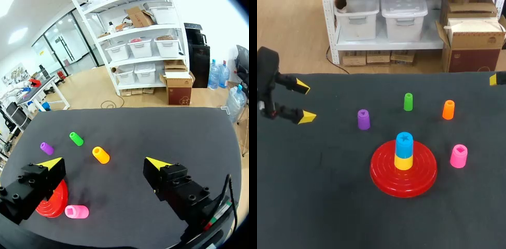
Q1. what's the real distance point column 97, row 197 to point column 134, row 164
A1. 13.7 cm.

Q2. Range to the orange cylinder at column 100, row 154?
A2. 28.4 cm.

Q3. How much farther away does point column 148, row 86 sit than point column 134, row 164?
A3. 139.7 cm.

